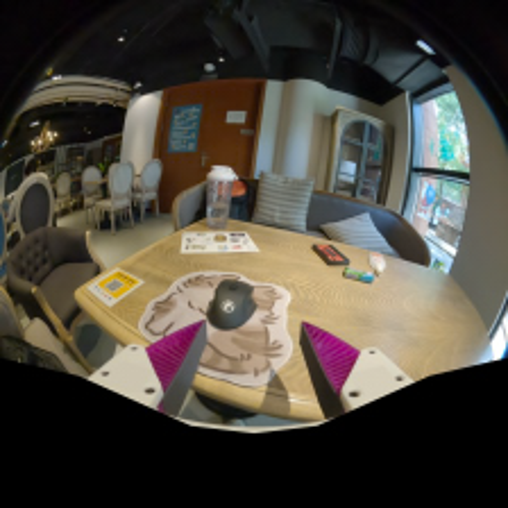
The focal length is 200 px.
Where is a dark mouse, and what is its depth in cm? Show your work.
Pixel: (234, 305)
Endpoints: (213, 299), (252, 312)
Size in the image = sqrt((252 - 213)^2 + (312 - 299)^2) = 41 px
Actual size ≈ 6.7 cm
Depth = focal length * actual size / size in the image = 200 * 6.7 / 41 = 32.7 cm
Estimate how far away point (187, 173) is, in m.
3.09
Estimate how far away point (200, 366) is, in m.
0.22
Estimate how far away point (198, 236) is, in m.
0.62
